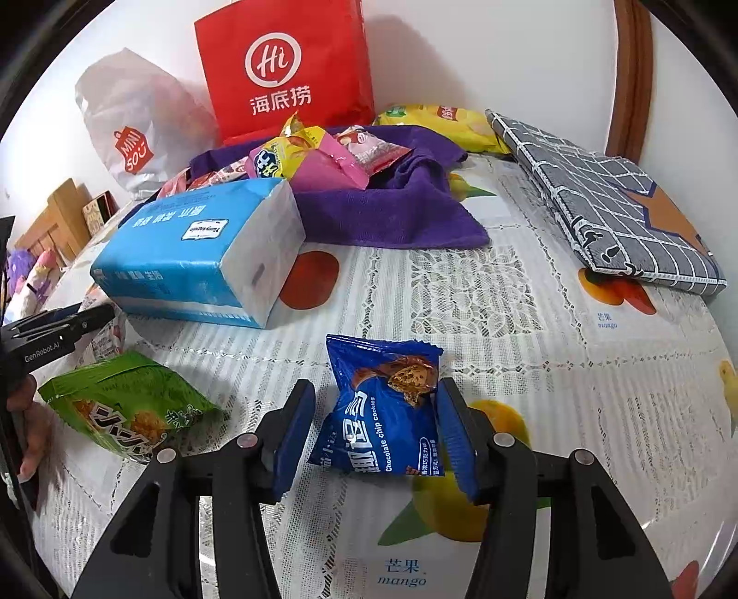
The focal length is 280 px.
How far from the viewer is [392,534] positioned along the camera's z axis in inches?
3.28

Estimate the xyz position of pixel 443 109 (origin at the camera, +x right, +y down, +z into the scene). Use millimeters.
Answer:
(100, -300, 329)

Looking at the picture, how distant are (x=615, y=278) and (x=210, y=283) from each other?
0.875 ft

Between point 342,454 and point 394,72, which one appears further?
point 394,72

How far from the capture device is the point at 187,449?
107 millimetres

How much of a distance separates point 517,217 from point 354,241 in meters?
0.14

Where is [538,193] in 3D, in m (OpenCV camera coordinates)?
(0.173, -0.128, 0.246)

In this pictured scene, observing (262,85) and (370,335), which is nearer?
(370,335)

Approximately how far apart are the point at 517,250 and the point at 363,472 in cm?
17.4

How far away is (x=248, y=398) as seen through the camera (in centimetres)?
12.8

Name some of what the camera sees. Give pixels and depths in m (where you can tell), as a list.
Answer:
- green snack bag [125, 406]
- blue chocolate chip cookie packet [385, 406]: 0.105 m
- grey checked cloth [614, 198]

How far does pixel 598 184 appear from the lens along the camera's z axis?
9.32 inches

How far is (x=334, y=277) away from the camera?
0.18m

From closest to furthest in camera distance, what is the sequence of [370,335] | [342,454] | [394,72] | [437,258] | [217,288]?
[342,454] → [217,288] → [370,335] → [437,258] → [394,72]

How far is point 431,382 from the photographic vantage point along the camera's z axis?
115 millimetres

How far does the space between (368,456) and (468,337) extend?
0.08 metres

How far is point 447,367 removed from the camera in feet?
0.44

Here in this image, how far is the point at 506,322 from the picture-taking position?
0.15 meters
